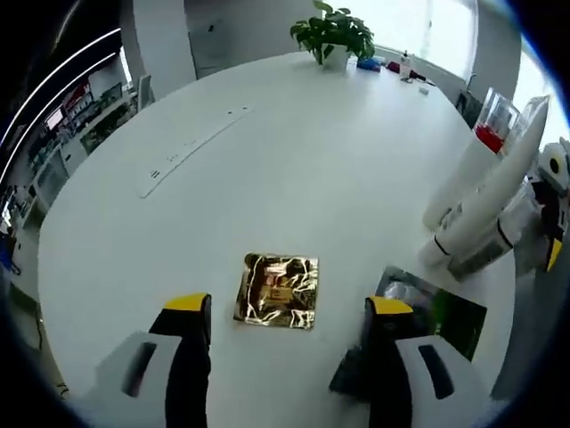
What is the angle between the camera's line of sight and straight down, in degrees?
35
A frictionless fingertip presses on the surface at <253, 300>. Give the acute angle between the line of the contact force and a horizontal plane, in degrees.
89
